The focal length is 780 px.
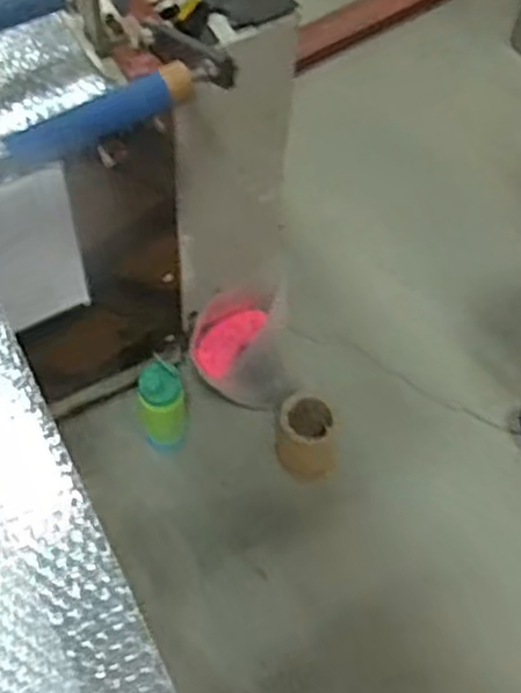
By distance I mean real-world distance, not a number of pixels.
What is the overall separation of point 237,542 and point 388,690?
0.307 metres

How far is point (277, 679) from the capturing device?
1.254 meters

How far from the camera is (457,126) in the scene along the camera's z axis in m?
1.856

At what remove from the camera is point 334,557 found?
1380 millimetres

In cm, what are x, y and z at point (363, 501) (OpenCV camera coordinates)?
(16.3, 25.0, 137.8)

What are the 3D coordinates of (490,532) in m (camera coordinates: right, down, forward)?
(0.360, 0.290, 1.369)

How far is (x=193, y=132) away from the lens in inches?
35.98

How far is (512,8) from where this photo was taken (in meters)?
1.912

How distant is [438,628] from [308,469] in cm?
30.0

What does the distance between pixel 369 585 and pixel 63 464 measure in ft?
2.914

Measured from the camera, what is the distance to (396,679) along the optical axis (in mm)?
1312

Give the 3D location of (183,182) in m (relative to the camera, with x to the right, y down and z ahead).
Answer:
(-0.100, -0.215, 0.991)

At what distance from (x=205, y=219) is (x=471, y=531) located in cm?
68.1

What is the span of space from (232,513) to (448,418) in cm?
40.5

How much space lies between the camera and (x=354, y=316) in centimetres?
153.8

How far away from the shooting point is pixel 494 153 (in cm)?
184.6

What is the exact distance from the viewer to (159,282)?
1.132m

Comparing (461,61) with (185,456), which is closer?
(185,456)

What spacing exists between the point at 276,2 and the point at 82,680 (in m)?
0.694
